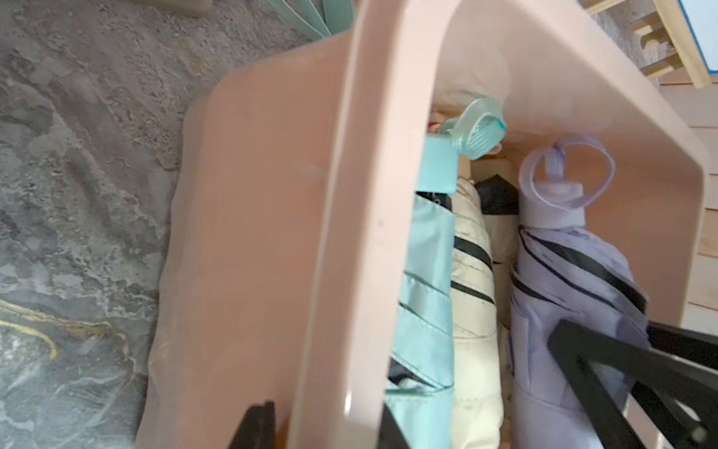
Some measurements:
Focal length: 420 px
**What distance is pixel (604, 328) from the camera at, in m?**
0.229 m.

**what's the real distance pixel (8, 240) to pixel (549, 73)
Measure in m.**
0.200 m.

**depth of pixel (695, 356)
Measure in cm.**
22.6 cm.

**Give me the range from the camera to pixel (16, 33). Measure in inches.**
5.3 in.

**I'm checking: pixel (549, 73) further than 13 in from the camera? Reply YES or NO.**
NO.

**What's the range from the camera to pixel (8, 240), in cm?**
14.6 cm.

